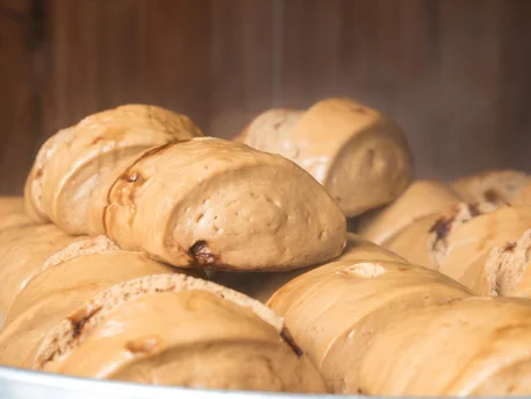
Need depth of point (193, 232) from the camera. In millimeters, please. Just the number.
380

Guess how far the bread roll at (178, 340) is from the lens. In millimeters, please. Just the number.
304

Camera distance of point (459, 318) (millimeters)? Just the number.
318

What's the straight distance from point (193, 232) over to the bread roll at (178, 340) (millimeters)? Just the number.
80

